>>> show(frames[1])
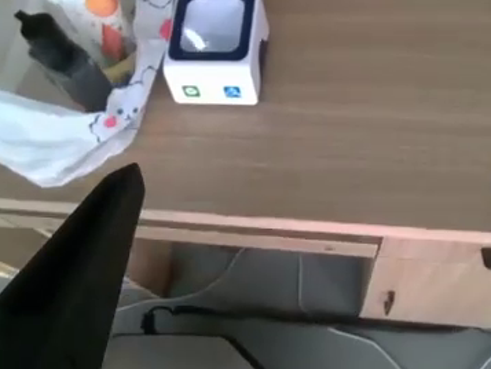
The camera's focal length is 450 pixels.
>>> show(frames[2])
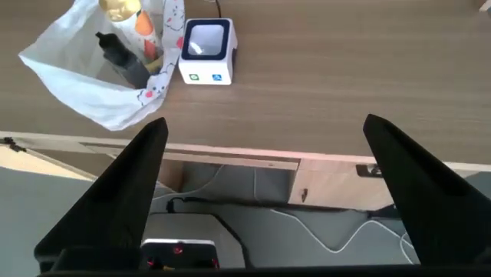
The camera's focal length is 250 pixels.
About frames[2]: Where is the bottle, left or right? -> left
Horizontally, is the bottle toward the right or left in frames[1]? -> left
